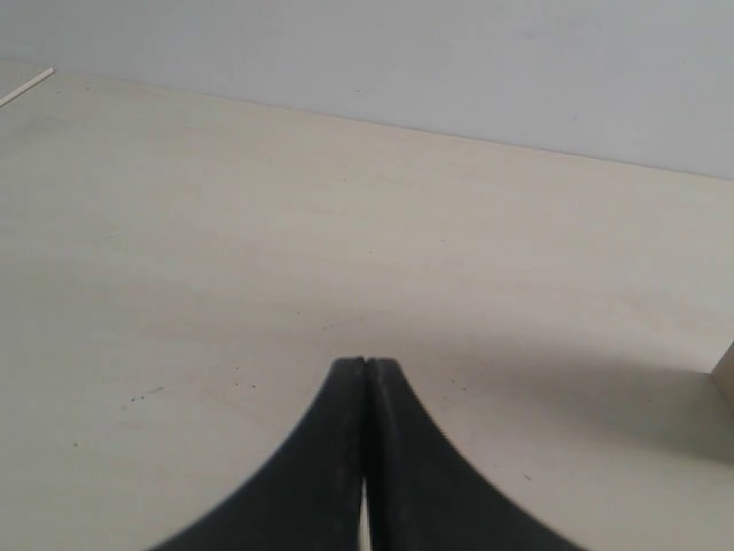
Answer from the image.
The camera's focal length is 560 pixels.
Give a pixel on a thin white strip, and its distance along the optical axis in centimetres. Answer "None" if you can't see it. [25, 87], 61.0cm
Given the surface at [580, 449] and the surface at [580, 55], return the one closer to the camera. the surface at [580, 449]
